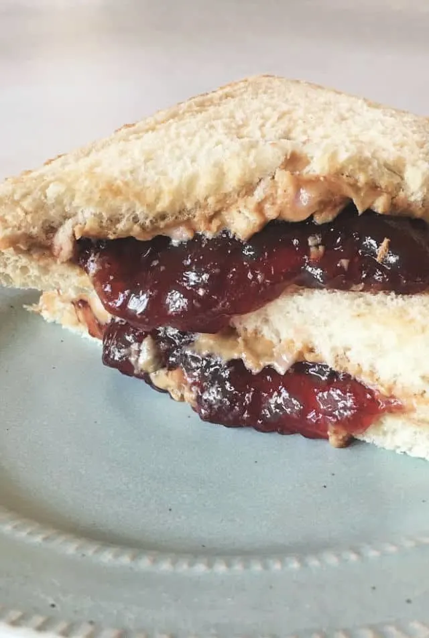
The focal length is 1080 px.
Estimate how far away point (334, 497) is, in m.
0.242
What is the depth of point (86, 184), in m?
0.248
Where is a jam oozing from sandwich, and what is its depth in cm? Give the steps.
Position in the image: (258, 392)
Opposite edges: (103, 346), (399, 408)
Size in the image = √((399 − 103)² + (408 − 346)²) = 302 px
Physical size ≈ 7.5 cm
Distance from the camera = focal length × physical size / size in the image = 1080 × 7.5 / 302 = 26.8 cm
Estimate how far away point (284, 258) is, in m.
0.246
